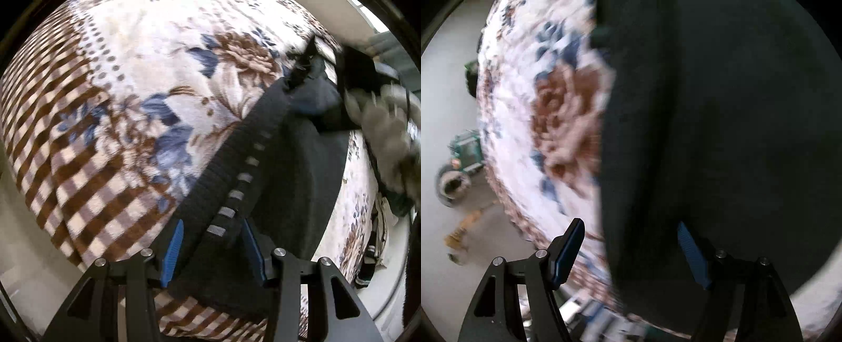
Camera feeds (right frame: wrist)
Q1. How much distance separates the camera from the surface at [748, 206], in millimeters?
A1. The surface at [748, 206] lies at roughly 99 millimeters from the camera.

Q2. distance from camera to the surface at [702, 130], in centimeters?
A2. The estimated depth of the surface at [702, 130] from the camera is 9.8 centimeters.

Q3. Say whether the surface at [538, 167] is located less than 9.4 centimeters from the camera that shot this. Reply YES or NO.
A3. NO

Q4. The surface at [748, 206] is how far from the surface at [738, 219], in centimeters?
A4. The 3D distance between the surface at [738, 219] and the surface at [748, 206] comes to 1.4 centimeters.

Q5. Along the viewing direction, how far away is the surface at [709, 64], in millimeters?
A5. The distance from the camera to the surface at [709, 64] is 79 millimeters.

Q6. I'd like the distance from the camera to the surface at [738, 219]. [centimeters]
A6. Relative to the camera, the surface at [738, 219] sits at a depth of 10.6 centimeters.

